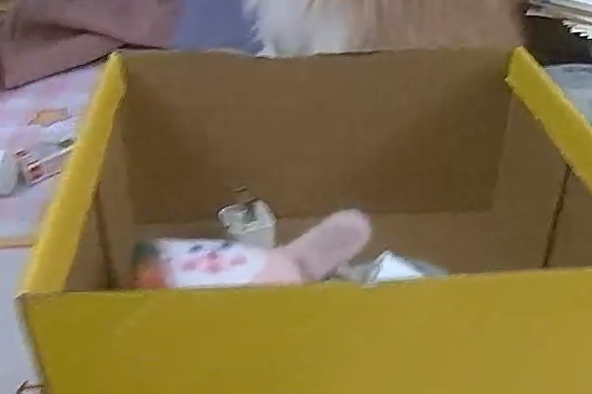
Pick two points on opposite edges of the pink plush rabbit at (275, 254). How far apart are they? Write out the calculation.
True size ≈ 10.7 cm
Edges: (136, 276), (369, 240)
Size in the image = √((369 - 136)² + (276 - 240)²) = 236 px
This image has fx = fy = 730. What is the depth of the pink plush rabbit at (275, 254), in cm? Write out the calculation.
Distance from the camera = focal length · true size / size in the image = 730 · 10.7 / 236 = 33.1 cm
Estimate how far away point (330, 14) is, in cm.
52.9
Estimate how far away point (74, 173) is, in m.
0.281
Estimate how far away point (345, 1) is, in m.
0.521
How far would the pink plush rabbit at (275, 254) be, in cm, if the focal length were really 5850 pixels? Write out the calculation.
Distance from the camera = focal length · true size / size in the image = 5850 · 10.7 / 236 = 265.2 cm
